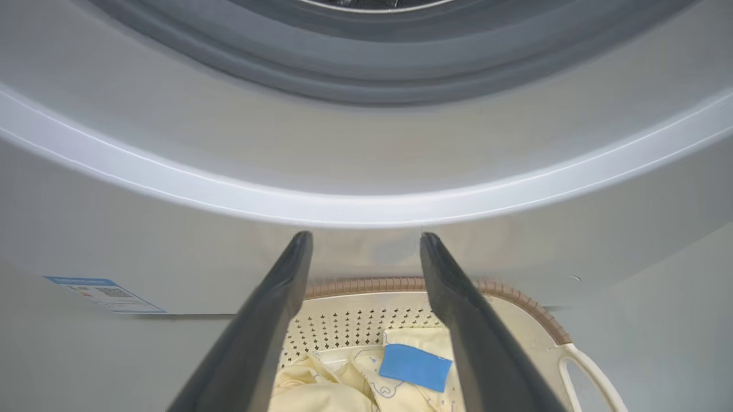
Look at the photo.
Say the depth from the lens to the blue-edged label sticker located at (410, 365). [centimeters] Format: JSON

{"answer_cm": 27}

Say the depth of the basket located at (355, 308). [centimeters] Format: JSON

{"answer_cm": 27}

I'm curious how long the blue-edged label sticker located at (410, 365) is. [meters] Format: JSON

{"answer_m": 0.06}

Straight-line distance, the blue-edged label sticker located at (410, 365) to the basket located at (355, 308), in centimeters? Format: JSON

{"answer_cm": 8}

